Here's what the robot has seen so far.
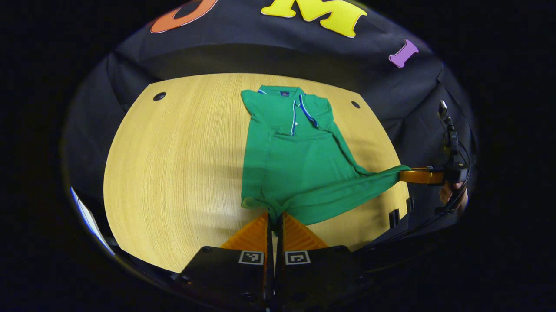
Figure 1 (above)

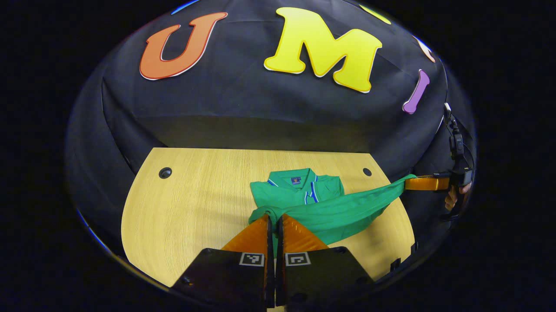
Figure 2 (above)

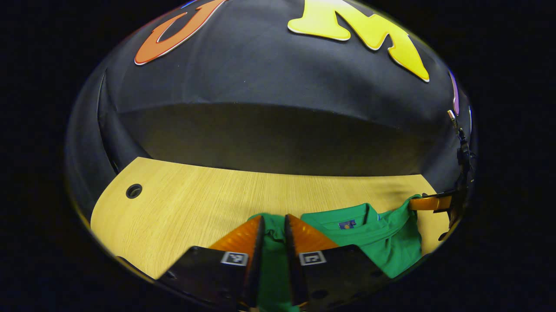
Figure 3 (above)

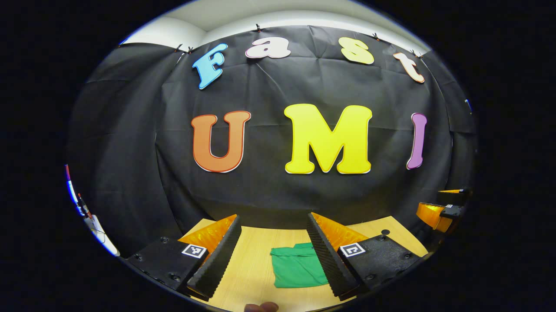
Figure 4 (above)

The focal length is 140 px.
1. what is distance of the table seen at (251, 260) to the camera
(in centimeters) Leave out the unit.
38.1
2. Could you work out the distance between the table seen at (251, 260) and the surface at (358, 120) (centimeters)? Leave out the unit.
74.2
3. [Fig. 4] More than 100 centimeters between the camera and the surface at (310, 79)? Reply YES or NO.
NO
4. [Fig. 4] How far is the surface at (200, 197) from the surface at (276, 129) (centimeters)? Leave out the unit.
50.9
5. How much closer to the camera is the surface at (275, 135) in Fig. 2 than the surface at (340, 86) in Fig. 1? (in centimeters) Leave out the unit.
8.1
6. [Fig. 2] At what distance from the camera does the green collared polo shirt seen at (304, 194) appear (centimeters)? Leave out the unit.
42.0
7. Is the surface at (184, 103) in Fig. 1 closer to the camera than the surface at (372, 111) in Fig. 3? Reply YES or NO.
NO
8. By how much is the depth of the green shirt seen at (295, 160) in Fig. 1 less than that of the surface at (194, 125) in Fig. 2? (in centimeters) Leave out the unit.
7.1
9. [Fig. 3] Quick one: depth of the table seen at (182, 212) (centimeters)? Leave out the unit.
19.2
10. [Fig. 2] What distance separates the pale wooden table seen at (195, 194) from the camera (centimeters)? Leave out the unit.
35.8
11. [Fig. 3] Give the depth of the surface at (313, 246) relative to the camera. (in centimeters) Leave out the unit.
8.0
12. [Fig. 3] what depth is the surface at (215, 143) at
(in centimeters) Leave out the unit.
26.5
